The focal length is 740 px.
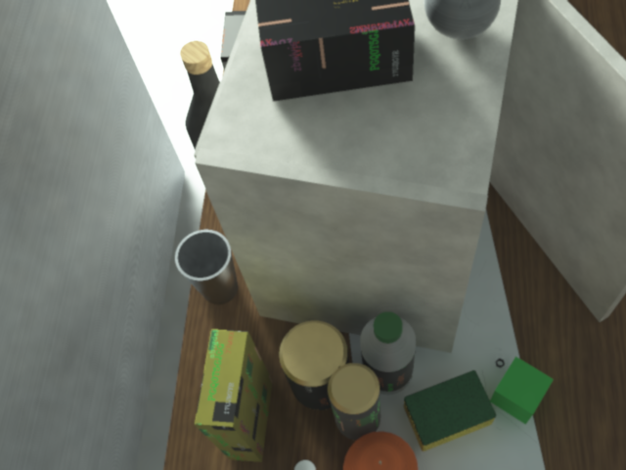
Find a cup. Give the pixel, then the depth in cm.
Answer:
(206, 261), 94.2 cm

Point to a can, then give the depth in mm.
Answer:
(312, 361), 793 mm

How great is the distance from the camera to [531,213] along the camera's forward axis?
36.34 inches

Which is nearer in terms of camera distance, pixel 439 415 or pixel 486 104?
pixel 486 104

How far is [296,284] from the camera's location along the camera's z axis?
2.674 ft

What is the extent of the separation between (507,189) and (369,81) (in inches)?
15.15

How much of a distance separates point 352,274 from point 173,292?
1.183 m

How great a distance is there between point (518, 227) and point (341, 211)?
1.342 feet

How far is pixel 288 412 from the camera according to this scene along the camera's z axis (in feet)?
2.892

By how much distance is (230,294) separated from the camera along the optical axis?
93.7cm

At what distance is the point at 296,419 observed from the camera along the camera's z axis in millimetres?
877

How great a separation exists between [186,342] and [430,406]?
1.033 ft

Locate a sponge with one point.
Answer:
(449,410)

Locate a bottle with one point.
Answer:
(389, 352)

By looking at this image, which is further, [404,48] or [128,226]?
[128,226]

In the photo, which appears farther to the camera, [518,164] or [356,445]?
[518,164]

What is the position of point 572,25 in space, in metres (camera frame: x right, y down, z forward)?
(0.235, -0.189, 0.660)

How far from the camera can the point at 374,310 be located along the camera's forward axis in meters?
0.831

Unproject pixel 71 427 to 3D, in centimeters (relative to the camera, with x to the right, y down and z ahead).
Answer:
(-42.8, 34.2, 134.1)

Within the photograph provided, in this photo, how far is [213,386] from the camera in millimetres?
722

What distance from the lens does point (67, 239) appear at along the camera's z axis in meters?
1.311
